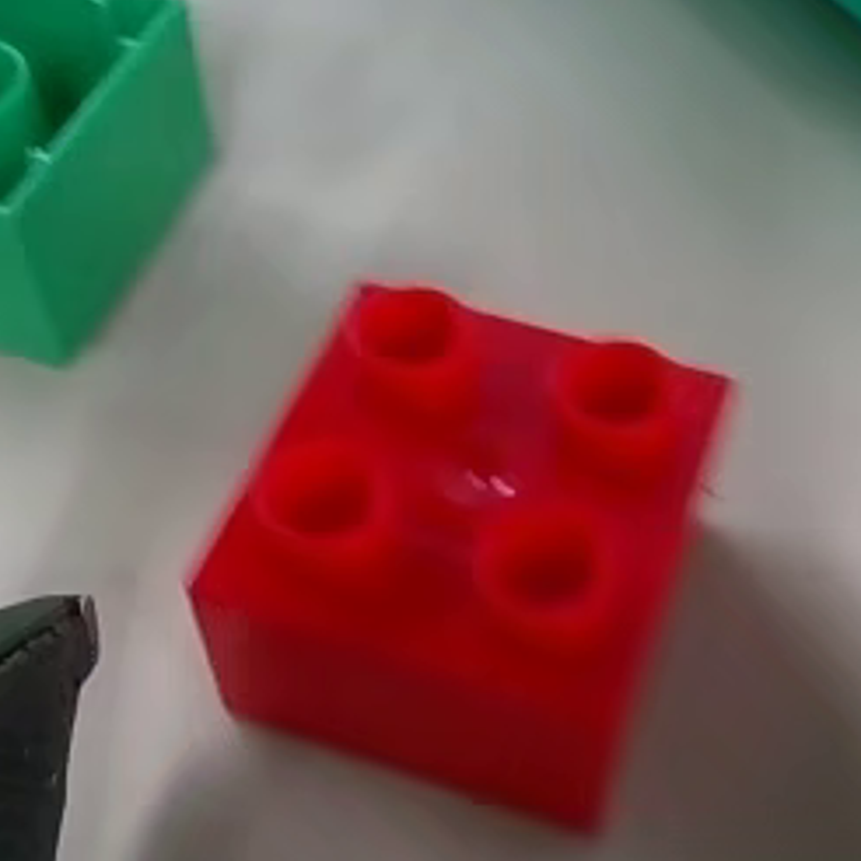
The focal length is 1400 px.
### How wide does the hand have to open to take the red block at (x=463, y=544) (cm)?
3.0 cm

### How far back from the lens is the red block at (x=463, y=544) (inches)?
3.8 in

